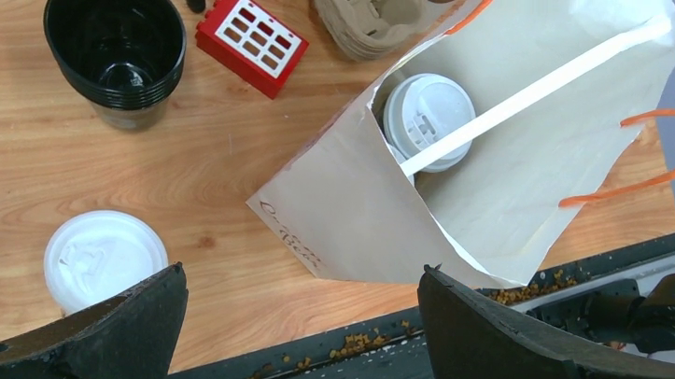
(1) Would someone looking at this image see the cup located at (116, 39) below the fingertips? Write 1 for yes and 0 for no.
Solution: 0.
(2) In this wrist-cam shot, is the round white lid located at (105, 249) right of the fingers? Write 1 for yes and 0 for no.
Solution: 0
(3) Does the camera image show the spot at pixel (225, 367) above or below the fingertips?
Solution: The spot at pixel (225, 367) appears below the fingertips in the camera image.
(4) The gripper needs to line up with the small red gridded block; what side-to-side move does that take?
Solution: For the fingers to line up with the small red gridded block, the hand should shift 0.060 m to the left.
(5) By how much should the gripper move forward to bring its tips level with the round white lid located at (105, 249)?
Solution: Moving straight along its axis, the tool tip reaches the level of the round white lid located at (105, 249) after 0.114 m.
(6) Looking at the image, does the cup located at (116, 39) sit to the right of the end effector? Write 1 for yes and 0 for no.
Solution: 0
